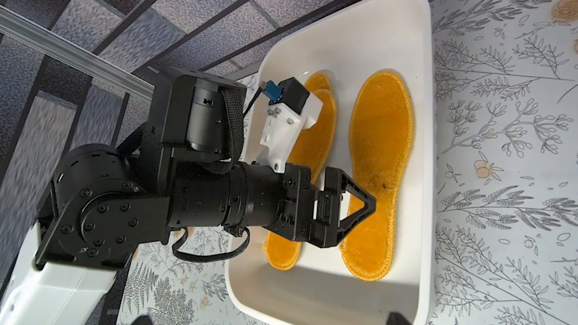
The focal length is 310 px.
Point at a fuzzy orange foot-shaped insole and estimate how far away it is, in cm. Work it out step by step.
Position in the image: (380, 132)
Endpoints: (367, 280), (387, 71)
Size in pixels = √((387 − 367)² + (280 − 71)²) = 210 px
Actual size ≈ 23.5 cm
Depth = focal length × actual size ÷ size in pixels = 310 × 23.5 ÷ 210 = 34.7 cm
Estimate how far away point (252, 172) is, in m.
0.296
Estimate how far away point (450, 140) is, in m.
0.330
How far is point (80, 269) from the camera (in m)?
0.232
